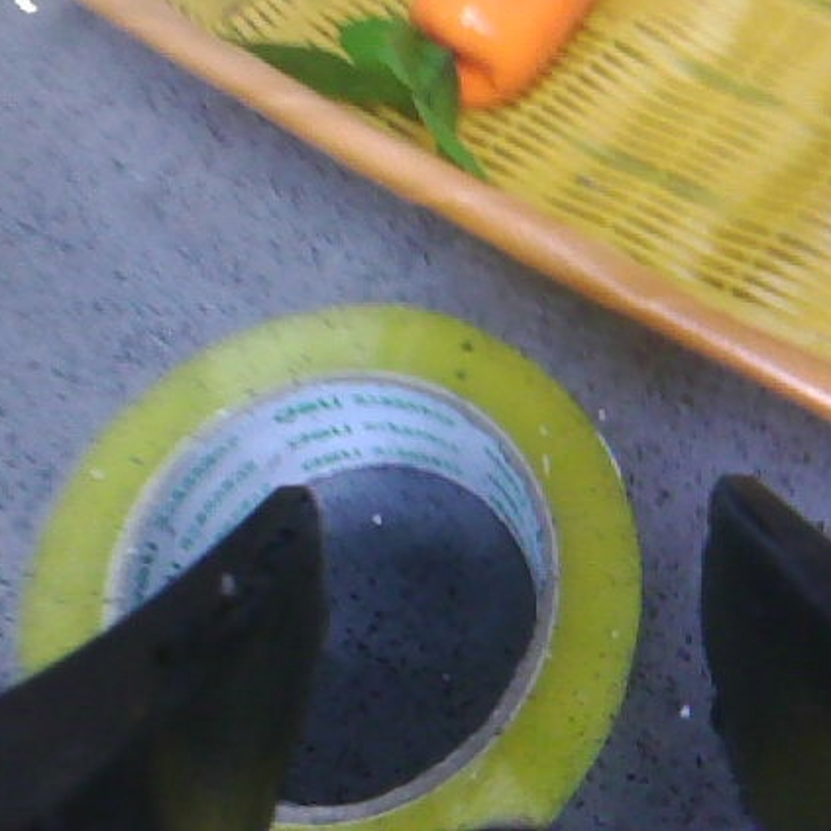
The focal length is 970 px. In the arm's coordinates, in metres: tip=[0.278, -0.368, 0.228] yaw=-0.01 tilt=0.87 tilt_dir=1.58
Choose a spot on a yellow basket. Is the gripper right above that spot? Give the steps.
Yellow basket: pixel (800, 152)
Spot straight below the gripper: (497, 672)
Gap right in the picture ≈ 0.081 m
Gap up in the picture ≈ 0.146 m
Picture right, in the arm's axes = (cos(yaw), sin(yaw)) = (cos(-0.01), sin(-0.01)) = (1.000, -0.010)
Picture up, in the arm's axes = (-sin(yaw), cos(yaw)) = (0.010, 1.000)
Move = gap right × picture right + gap up × picture up = 0.081 × (1.000, -0.010) + 0.146 × (0.010, 1.000) = (0.082, 0.145) m
Target = tip + move = (0.278, -0.368) + (0.082, 0.145) = (0.360, -0.223) m
Distance to move = √(0.082² + 0.145²) = 0.167 m
Lined up (within 0.02 m)? 0.167 ≥ 0.02, so no
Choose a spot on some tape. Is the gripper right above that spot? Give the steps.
Tape: pixel (311, 397)
Spot straight below the gripper: (497, 672)
Gap right in the picture ≈ -0.039 m
Gap up in the picture ≈ 0.054 m
Picture right, in the arm's axes = (cos(yaw), sin(yaw)) = (cos(-0.01), sin(-0.01)) = (1.000, -0.010)
Picture up, in the arm's axes = (-sin(yaw), cos(yaw)) = (0.010, 1.000)
Move = gap right × picture right + gap up × picture up = -0.039 × (1.000, -0.010) + 0.054 × (0.010, 1.000) = (-0.038, 0.054) m
Target = tip + move = (0.278, -0.368) + (-0.038, 0.054) = (0.240, -0.314) m
Distance to move = √((-0.038)² + 0.054²) = 0.066 m
Lined up (within 0.02 m)? 0.066 ≥ 0.02, so no
